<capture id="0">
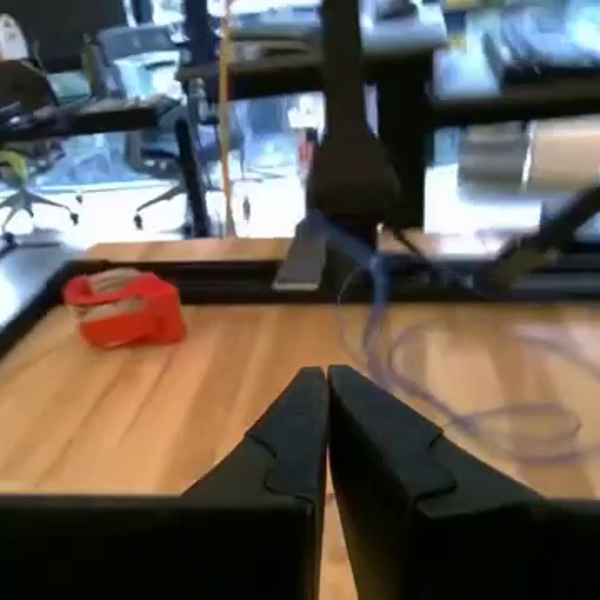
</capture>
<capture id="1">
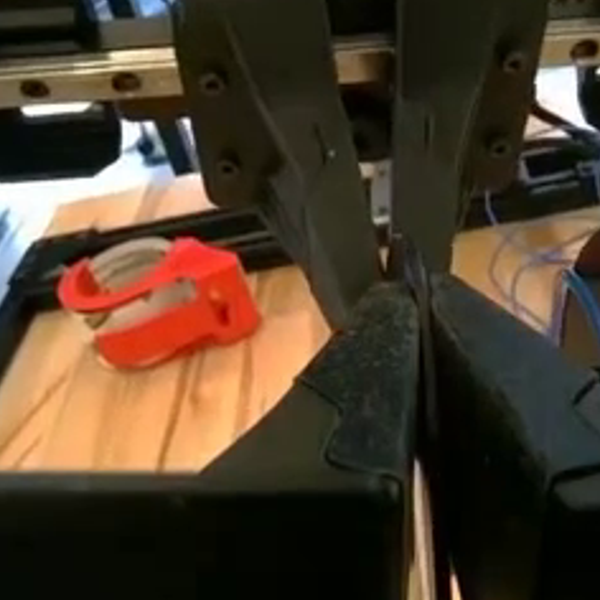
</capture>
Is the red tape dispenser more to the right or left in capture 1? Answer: Left
